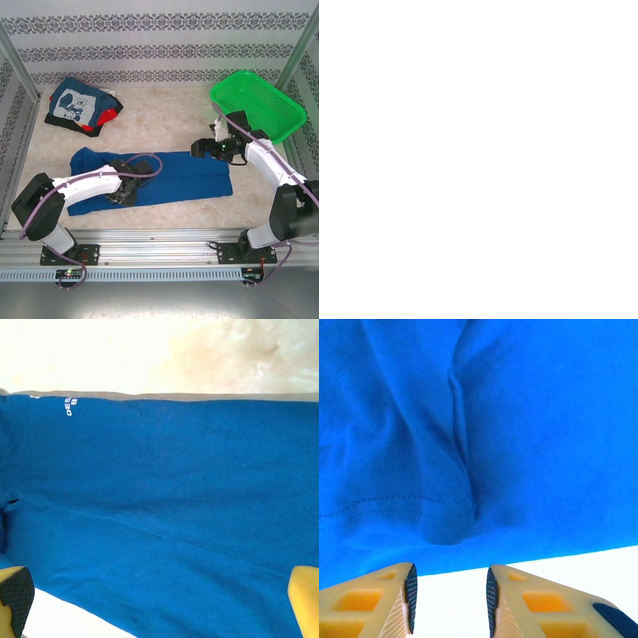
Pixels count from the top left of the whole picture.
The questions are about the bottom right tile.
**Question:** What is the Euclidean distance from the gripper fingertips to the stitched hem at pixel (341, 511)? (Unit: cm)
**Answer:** Roughly 5.4 cm.

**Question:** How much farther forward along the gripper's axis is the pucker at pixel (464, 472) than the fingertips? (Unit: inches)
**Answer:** 1.0 in or so.

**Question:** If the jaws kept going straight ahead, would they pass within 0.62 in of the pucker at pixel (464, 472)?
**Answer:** no

